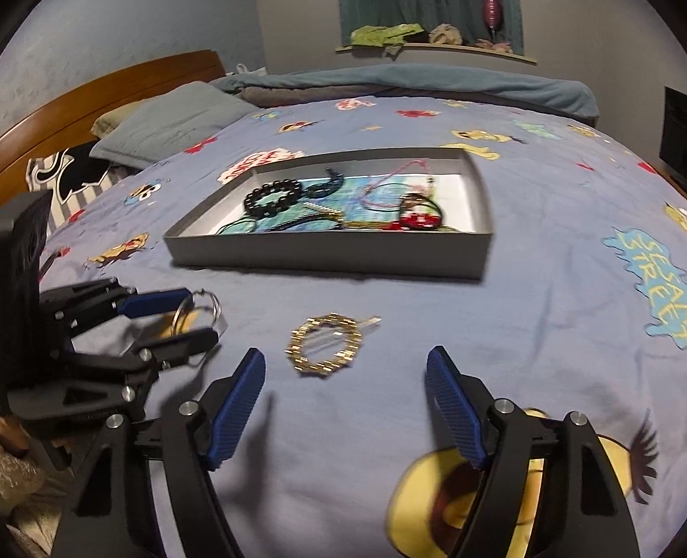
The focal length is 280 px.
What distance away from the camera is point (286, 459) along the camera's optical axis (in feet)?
0.36

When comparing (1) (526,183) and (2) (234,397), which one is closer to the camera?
(2) (234,397)

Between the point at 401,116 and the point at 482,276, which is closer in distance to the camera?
the point at 482,276

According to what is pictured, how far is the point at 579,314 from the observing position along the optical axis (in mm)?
127

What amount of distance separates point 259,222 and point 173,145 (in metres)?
0.70

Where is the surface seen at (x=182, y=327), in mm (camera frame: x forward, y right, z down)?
(182, -122, 37)

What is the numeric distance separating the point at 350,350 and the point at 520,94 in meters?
1.19

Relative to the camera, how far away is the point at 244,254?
0.21m

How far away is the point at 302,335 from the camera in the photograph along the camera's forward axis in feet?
0.51

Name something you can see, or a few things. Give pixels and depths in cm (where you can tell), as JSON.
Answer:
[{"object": "bangle", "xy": [213, 300]}, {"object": "pillow", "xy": [167, 123], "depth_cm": 74.3}, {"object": "tray wall", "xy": [323, 258], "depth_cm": 19.0}, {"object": "gold ring-shaped hair clip", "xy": [302, 340]}]

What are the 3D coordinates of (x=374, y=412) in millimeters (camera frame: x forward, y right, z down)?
(117, 14, 62)

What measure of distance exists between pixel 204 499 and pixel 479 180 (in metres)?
0.26

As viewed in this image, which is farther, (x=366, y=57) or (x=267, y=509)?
(x=366, y=57)

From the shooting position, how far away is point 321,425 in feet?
0.39

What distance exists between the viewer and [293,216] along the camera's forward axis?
0.28 m

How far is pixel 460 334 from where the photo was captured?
0.14 metres

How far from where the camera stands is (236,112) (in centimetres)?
98.1

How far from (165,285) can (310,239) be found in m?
0.15
